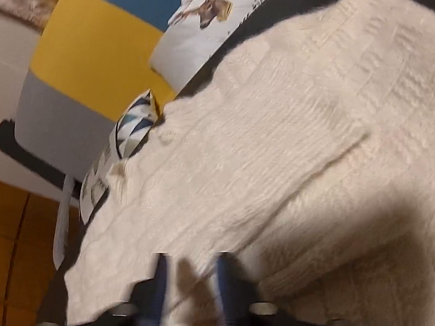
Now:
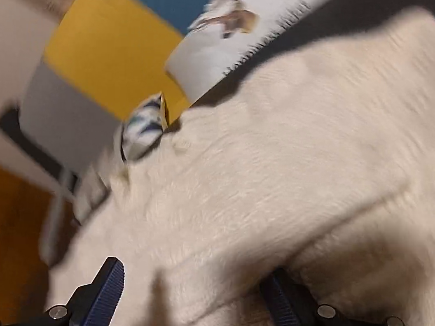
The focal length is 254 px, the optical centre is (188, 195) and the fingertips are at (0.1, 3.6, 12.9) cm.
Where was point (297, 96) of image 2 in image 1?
[260, 72]
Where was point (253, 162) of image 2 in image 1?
[228, 136]
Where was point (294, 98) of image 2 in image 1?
[258, 75]
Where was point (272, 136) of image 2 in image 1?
[242, 111]
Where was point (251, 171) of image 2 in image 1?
[227, 145]
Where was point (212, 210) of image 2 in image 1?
[197, 186]
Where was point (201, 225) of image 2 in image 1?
[189, 202]
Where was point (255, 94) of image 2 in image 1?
[225, 78]
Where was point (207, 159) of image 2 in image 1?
[189, 142]
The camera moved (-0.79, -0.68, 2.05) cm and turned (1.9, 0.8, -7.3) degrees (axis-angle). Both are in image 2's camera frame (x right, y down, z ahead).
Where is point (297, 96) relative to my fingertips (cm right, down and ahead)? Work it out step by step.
Same point in image 1: (260, 72)
Lens distortion: too large to triangulate
Depth: about 13.6 cm
Right of the camera: about 6.6 cm
Down from the camera: about -6.1 cm
From the fingertips = (right, down, depth) - fingertips = (6.6, -6.1, 13.6) - (0.1, 3.6, 12.9) = (6.5, -9.7, 0.7) cm
Is that point where the fingertips would close? no
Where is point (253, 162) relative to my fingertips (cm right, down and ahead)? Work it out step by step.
Same point in image 1: (228, 136)
Lens distortion: small
With the camera's turn undone = (228, 136) rotated by (-1.9, -0.8, 7.3) degrees = (231, 150)
Shift in x = 231 - 253 = -22 px
Pixels from centre = 231 - 188 = 43 px
Depth = (focal length * move right - pixels from centre * move ahead) / shift = (254 * (-0.79) - 43 * 2.05) / (-22) = (-200.66 - 88.15) / (-22) = -288.81 / (-22) = 13.1 cm
Right of the camera: about 3.5 cm
Down from the camera: about -1.8 cm
From the fingertips = (right, down, depth) - fingertips = (3.5, -1.8, 13.1) - (0.1, 3.6, 12.9) = (3.4, -5.4, 0.2) cm
Is that point where the fingertips would close? no
